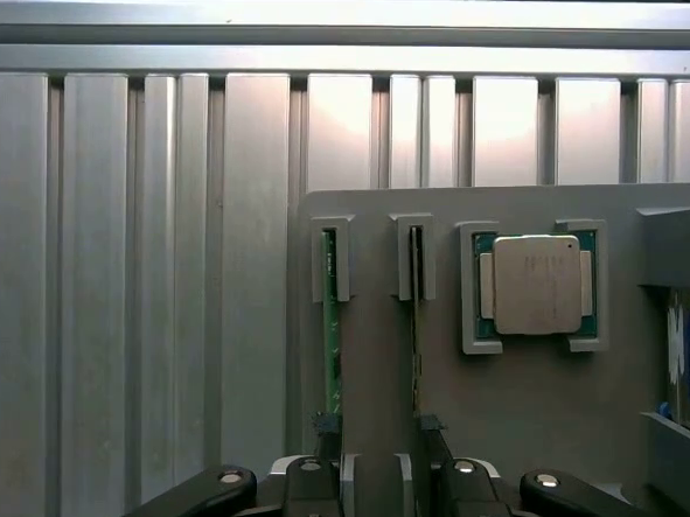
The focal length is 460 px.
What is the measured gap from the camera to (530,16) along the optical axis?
0.22 meters

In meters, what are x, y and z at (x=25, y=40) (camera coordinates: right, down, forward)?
(-0.157, -0.108, 0.227)

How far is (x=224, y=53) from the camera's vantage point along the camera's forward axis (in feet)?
0.73

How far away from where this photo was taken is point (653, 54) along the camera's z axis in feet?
0.71

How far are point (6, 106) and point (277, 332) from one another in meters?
0.17

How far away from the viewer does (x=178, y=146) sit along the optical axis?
8.86 inches

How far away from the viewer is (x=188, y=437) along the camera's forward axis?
22.3cm

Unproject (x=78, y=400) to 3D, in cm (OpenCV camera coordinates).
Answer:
(-13.0, 6.9, 22.5)

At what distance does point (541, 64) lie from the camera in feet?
0.72

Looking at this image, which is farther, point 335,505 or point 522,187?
point 522,187

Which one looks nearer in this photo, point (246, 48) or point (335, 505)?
point (335, 505)

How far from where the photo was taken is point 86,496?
22.5 cm

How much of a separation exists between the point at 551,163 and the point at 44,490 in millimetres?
294

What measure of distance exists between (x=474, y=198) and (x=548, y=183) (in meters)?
0.04

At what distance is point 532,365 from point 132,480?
0.657 ft

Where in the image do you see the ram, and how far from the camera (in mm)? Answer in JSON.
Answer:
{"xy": [329, 321], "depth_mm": 191}

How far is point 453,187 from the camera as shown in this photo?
0.21 m

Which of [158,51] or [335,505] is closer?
[335,505]

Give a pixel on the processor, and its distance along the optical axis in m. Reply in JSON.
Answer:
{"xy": [537, 284], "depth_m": 0.197}
